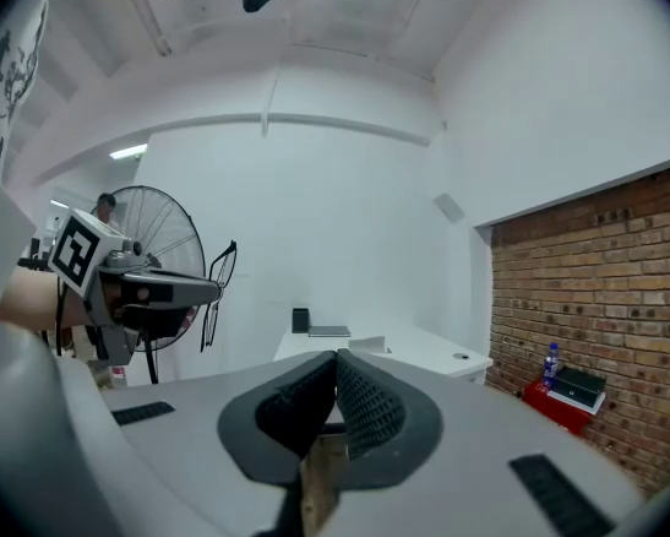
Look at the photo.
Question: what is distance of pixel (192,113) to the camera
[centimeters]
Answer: Pixel (192,113) sits about 93.1 centimeters away.

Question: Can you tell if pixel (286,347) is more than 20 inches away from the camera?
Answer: yes

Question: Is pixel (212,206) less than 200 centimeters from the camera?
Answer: yes

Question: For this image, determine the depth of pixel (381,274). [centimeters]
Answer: I'd say 118.0 centimeters.

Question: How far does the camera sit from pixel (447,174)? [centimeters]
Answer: Maybe 113.0 centimeters.

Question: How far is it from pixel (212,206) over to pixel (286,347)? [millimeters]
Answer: Best guess: 974 millimeters.

